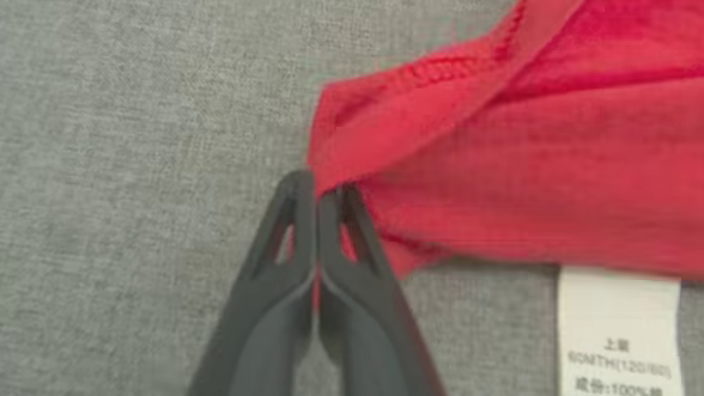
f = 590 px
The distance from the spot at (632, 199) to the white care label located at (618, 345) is 3.1 cm.
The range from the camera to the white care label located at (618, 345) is 13.1 cm.
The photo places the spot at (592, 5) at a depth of 13.8 cm.
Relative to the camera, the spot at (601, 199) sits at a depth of 12.8 cm.
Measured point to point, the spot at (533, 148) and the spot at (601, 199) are 1.9 cm apart.
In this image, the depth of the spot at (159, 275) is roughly 12.2 cm.
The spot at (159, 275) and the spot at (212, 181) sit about 2.4 cm from each other.
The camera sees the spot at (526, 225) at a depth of 13.0 cm.
